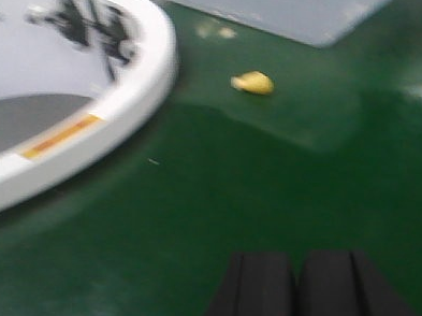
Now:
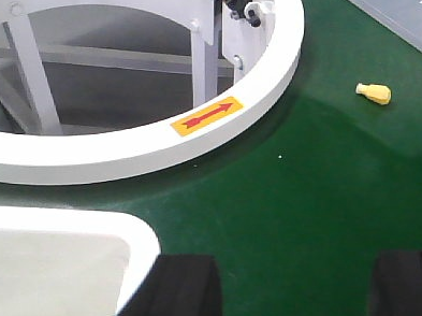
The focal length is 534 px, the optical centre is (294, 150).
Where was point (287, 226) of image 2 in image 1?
[162, 224]
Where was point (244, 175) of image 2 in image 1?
[114, 188]
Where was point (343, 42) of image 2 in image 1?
[222, 53]
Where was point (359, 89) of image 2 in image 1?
[234, 84]
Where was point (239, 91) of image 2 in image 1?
[102, 108]
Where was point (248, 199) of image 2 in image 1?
[118, 209]
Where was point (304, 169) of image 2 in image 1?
[181, 168]
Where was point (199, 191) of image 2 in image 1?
[61, 214]
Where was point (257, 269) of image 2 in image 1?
[125, 273]
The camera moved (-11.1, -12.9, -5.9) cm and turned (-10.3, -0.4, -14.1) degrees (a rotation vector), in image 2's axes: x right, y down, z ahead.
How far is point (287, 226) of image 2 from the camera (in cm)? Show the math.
Same point in image 1: (162, 224)
Lens distortion: small
Without the rotation = (162, 224) rotated by (10.3, 0.4, 14.1) degrees = (164, 95)
Shift in y = 95 - 226 = -131 px
Pixels from centre = 95 - 150 = -55 px
Depth = (focal length * move down - pixels from centre * move ahead) / shift = (534 * (-12.9) - (-55) * (-5.9)) / (-131) = (-6888.6 - 324.5) / (-131) = -7213.1 / (-131) = 55.1 cm
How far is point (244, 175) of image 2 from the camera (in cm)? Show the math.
Same point in image 1: (114, 188)
Lens distortion: small
Without the rotation = (114, 188) rotated by (10.3, 0.4, 14.1) degrees = (124, 48)
Shift in y = 48 - 175 = -127 px
Pixels from centre = 48 - 150 = -102 px
Depth = (focal length * move down - pixels from centre * move ahead) / shift = (534 * (-12.9) - (-102) * (-5.9)) / (-127) = (-6888.6 - 601.8) / (-127) = -7490.4 / (-127) = 59.0 cm
